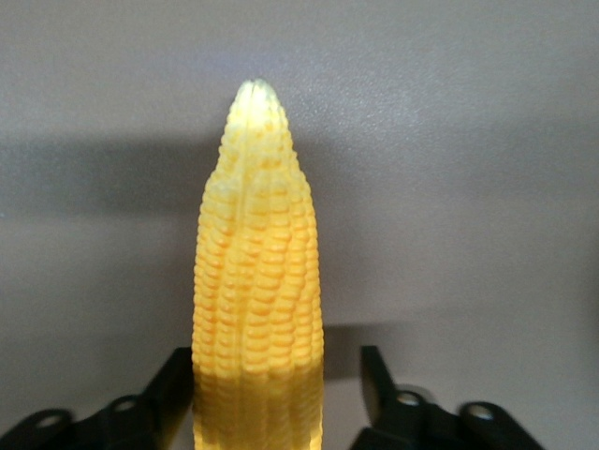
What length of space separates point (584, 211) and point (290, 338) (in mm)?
136

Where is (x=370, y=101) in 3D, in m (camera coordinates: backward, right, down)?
(-0.136, 0.026, -0.047)

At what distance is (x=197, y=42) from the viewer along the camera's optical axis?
5.00 inches

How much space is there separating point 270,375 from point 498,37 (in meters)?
0.148

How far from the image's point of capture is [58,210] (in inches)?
5.37

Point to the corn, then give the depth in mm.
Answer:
[257,281], 119 mm

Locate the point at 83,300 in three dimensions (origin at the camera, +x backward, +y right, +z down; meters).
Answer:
(-0.145, -0.088, 0.030)

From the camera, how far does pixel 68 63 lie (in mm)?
125

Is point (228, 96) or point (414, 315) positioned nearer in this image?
point (228, 96)

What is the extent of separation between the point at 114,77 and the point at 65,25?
0.071ft

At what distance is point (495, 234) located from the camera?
6.00 inches

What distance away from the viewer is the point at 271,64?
0.131 m

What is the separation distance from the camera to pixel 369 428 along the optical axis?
0.090m

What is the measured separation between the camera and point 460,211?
149mm

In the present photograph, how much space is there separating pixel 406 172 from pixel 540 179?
0.057m

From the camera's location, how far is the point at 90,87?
12.8cm

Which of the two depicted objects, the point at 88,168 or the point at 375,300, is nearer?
the point at 88,168
